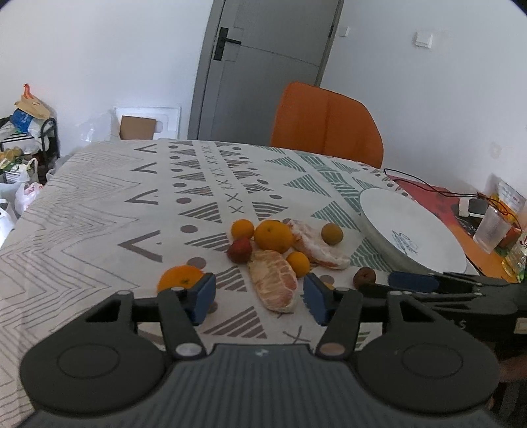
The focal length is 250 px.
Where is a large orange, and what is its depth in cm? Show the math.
Pixel: (273, 235)
Edges: (254, 232), (293, 239)
Size in the image = √((293 − 254)² + (239 − 232)²) = 40 px
Real size ≈ 4.0 cm
Depth = focal length × real size ÷ size in the image = 250 × 4.0 ÷ 40 = 25.0 cm
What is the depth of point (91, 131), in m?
1.17
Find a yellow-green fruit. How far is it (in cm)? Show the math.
Pixel: (332, 233)
Edges: (325, 225), (337, 243)
Size in the image = √((337 − 325)² + (243 − 225)²) = 22 px
Real size ≈ 2.7 cm
Depth = focal length × real size ÷ size in the image = 250 × 2.7 ÷ 22 = 30.7 cm
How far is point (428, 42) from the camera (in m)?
0.72
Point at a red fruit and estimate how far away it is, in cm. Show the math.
Pixel: (240, 252)
Edges: (232, 261), (250, 241)
Size in the image = √((250 − 232)² + (261 − 241)²) = 27 px
Real size ≈ 2.5 cm
Depth = focal length × real size ÷ size in the image = 250 × 2.5 ÷ 27 = 23.1 cm
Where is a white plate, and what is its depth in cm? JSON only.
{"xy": [399, 227], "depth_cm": 36.8}
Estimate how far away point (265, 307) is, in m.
0.20
